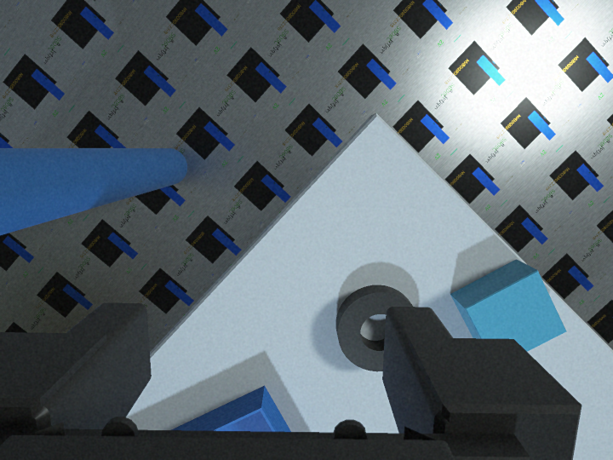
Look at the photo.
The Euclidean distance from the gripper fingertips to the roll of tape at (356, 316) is 9.4 in.
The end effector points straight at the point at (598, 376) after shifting 10.6 in right and 6.0 in down.
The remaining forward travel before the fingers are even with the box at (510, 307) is 8.0 in.
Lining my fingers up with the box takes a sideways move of 6.6 in right.
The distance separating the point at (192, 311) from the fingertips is 10.4 in.
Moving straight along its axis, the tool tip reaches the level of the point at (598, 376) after 9.3 in.
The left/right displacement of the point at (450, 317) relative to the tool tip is 5.3 in right.
